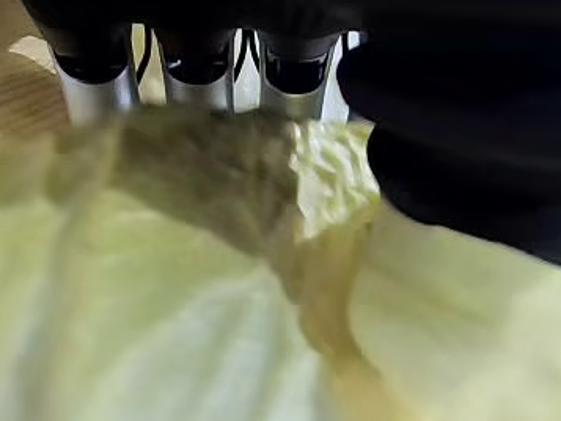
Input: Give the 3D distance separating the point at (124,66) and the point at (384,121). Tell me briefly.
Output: ~6.7 cm
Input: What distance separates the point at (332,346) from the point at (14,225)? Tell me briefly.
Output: Just about 7.2 cm.
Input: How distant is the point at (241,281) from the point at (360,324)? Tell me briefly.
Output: 2.8 cm
